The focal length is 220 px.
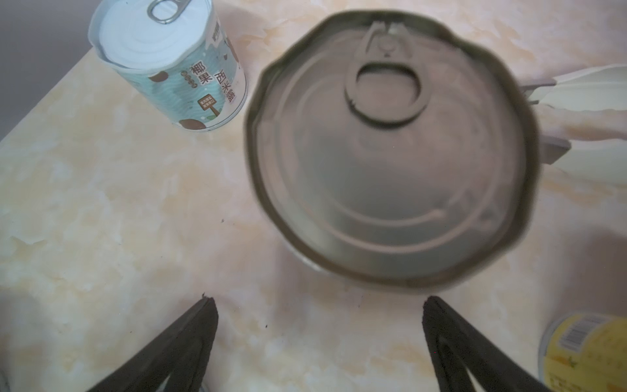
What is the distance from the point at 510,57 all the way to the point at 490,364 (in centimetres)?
23.4

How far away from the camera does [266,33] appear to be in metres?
0.206

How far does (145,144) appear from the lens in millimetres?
177

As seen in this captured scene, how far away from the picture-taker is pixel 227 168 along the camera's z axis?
0.169 m

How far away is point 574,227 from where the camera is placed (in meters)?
0.150

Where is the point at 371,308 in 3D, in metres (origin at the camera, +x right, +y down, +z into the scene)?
(0.035, 0.073, 0.140)

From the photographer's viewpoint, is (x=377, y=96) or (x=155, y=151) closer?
(x=377, y=96)

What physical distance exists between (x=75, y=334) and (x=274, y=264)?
5.21 inches

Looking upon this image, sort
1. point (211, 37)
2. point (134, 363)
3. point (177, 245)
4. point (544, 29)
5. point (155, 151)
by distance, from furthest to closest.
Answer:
point (544, 29) > point (155, 151) > point (177, 245) > point (211, 37) > point (134, 363)

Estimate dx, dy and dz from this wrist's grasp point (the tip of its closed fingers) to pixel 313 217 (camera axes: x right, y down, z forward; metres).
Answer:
(0.000, -0.044, -0.039)

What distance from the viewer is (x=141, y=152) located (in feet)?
0.576

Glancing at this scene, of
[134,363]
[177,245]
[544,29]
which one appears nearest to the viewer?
[134,363]

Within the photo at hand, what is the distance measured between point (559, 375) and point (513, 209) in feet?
0.459

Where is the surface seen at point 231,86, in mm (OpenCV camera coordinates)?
(-65, -70, 166)

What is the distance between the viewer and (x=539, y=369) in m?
0.129

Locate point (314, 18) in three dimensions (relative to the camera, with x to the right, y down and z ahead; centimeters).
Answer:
(-0.3, -15.0, 20.9)

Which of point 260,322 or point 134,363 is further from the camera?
point 260,322

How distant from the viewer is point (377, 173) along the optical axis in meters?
0.057

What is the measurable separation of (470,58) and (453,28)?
19.2 centimetres

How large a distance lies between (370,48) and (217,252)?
14.7 cm

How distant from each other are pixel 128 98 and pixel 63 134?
57mm

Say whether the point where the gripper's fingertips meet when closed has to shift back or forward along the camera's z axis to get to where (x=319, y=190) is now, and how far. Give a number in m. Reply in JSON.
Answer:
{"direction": "back", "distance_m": 0.037}

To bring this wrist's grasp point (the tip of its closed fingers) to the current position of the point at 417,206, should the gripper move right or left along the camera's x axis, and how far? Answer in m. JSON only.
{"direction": "right", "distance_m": 0.026}

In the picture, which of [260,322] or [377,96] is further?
[260,322]

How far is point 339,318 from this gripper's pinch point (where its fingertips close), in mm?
55

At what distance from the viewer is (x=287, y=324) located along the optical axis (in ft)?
0.455

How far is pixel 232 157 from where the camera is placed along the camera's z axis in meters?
0.172
